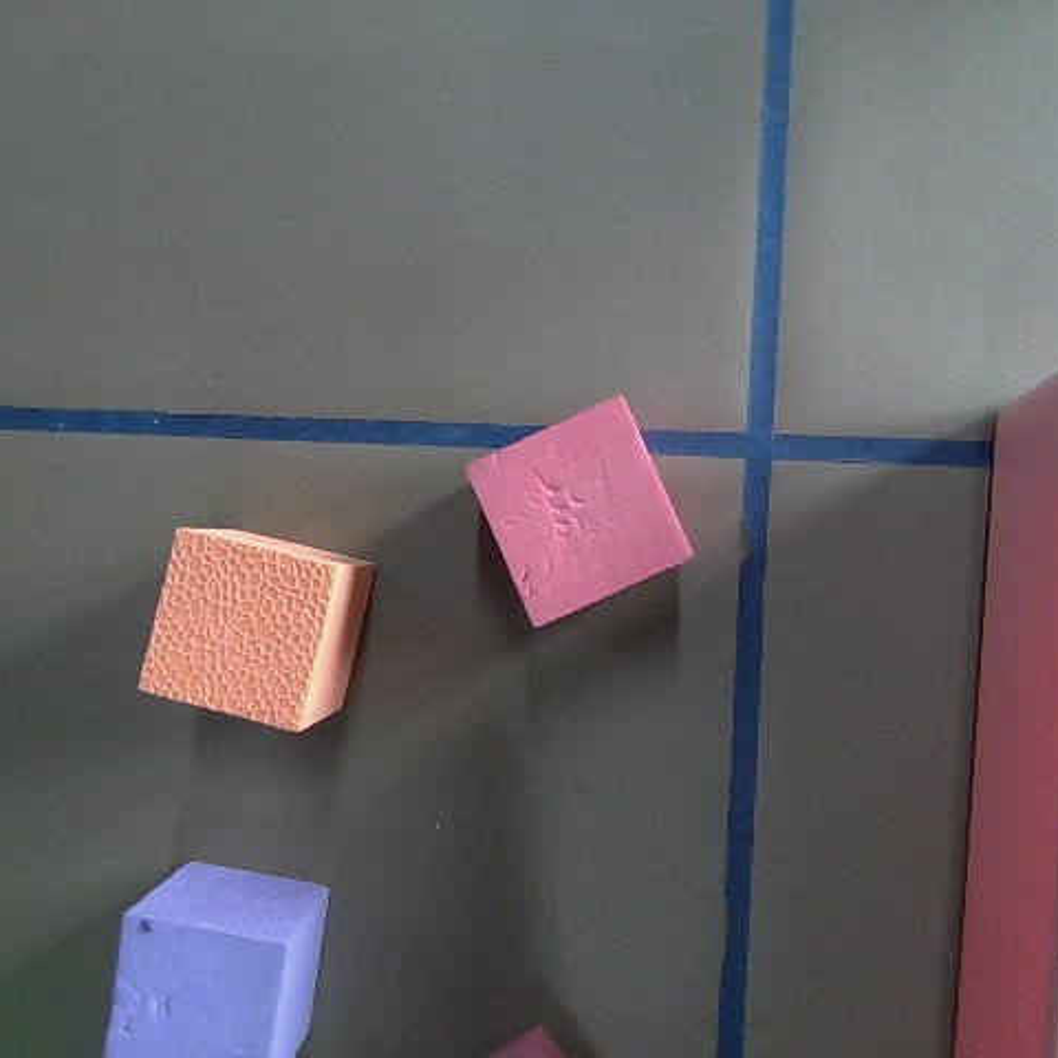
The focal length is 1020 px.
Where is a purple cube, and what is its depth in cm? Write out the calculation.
Pixel: (217, 959)
Endpoints: (120, 955), (315, 981)
Apparent span = sqrt((315 - 120)^2 + (981 - 955)^2) = 197 px
Actual span ≈ 7.5 cm
Depth = focal length * actual span / apparent span = 1020 * 7.5 / 197 = 38.8 cm
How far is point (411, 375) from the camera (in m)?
0.41
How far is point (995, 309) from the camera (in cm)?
39.2
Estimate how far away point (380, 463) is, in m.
0.41
